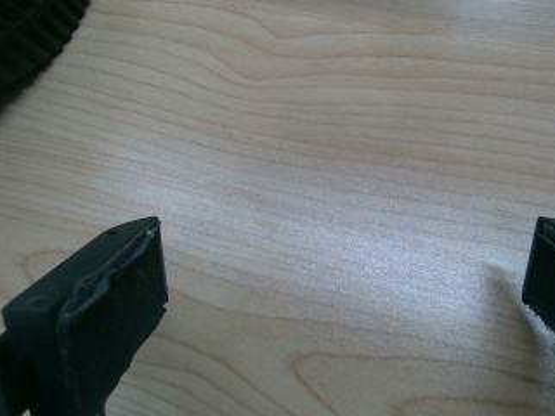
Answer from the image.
- The spot at (229, 120) — depth? Give it in cm.
= 14.5
- What depth does the camera see the spot at (271, 201) at? Give it in cm.
= 12.6
- what is distance between the spot at (437, 207) and the spot at (229, 120)
Give it in cm.
= 8.2
- distance camera the spot at (391, 195)
Give it in cm.
= 11.9
- How much larger is the depth of the spot at (202, 279) than that of the spot at (552, 293)? Give it in cm.
= 4.4
